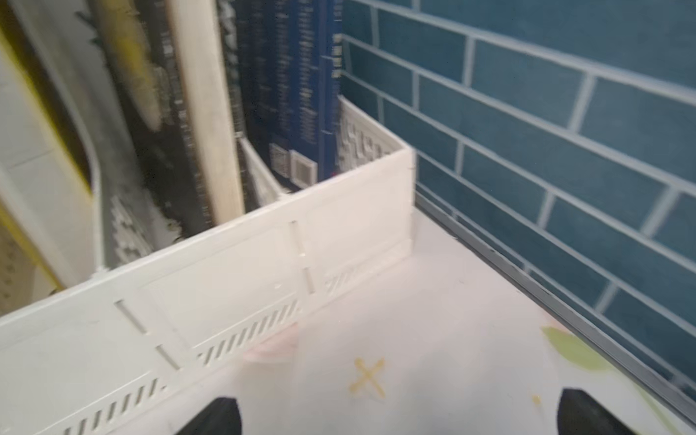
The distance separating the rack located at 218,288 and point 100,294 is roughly 2 inches.
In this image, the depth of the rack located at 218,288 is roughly 7 inches.
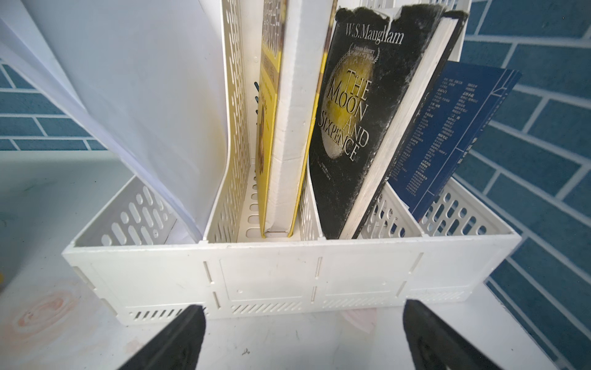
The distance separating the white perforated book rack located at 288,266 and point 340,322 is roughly 3 inches.
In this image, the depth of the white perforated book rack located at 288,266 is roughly 6 inches.
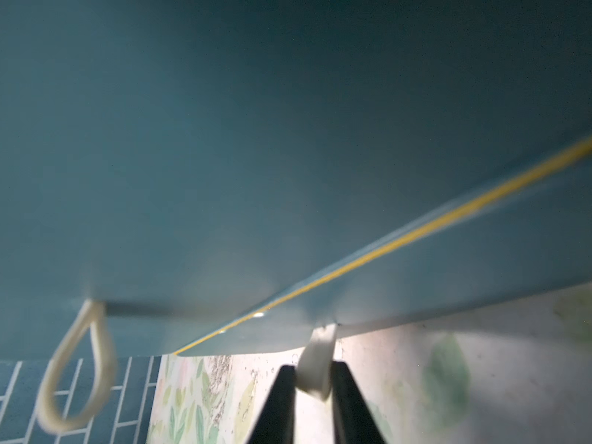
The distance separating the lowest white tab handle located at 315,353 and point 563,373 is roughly 3 inches.
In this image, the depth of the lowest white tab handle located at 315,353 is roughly 4 inches.
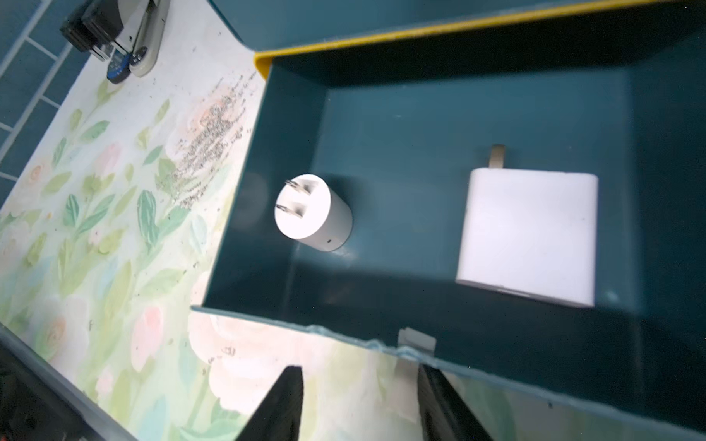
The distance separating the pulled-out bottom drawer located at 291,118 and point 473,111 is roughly 4 inches.
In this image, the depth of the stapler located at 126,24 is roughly 13 inches.
